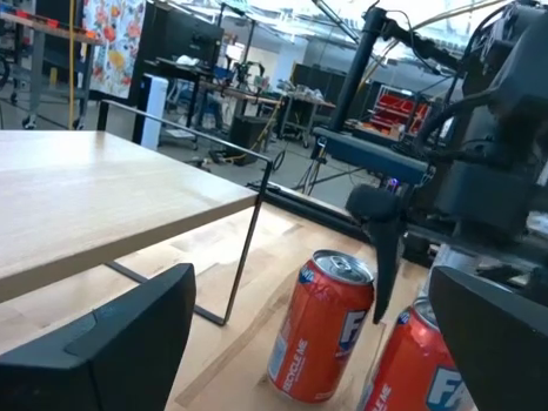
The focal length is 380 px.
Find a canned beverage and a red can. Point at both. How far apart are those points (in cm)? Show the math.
Canned beverage: at (332, 294), depth: about 29.2 cm
Red can: at (415, 391), depth: about 27.2 cm
Gap in the image plane: about 8.8 cm
Depth gap = 29.2 - 27.2 = 2.0 cm
Total distance = sqrt(gap in the image plane^2 + depth gap^2) = sqrt(8.8^2 + 2.0^2) = 9.0 cm
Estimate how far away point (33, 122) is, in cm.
274.8
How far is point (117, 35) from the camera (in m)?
3.229
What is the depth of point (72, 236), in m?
0.190
